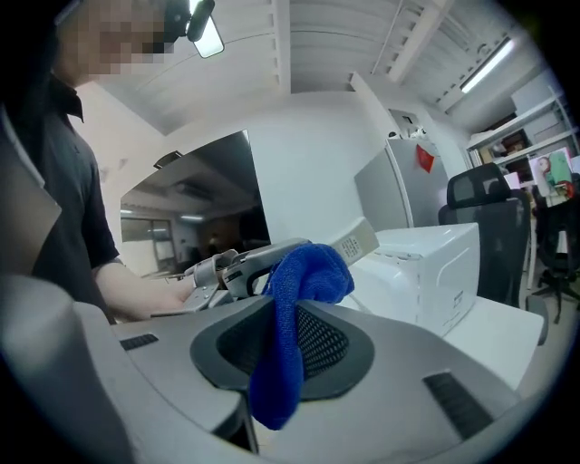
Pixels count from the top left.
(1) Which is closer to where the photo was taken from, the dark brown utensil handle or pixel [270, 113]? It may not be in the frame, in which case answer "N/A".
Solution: N/A
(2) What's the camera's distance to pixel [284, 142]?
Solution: roughly 121.8 centimeters
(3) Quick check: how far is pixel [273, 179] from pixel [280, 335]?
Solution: roughly 125.7 centimeters
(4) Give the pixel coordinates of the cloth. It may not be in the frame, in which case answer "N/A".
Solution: [289, 318]
